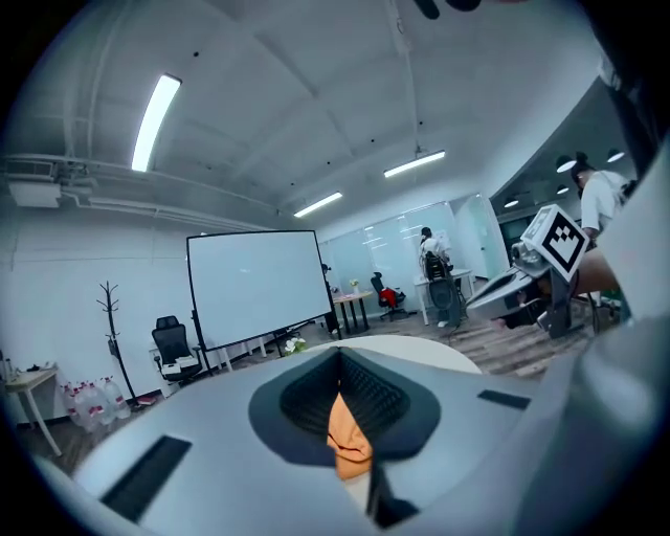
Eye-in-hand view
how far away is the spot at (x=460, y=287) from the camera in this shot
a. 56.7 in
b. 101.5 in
b.
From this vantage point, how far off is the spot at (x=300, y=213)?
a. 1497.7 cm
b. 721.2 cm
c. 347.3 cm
c.
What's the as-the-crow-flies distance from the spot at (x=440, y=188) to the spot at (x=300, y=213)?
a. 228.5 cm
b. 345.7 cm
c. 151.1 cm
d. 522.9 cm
b.
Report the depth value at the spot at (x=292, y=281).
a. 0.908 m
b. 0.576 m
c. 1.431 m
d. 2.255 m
c.
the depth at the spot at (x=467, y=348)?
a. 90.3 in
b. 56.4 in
b.
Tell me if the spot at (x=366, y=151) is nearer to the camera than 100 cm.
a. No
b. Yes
a.
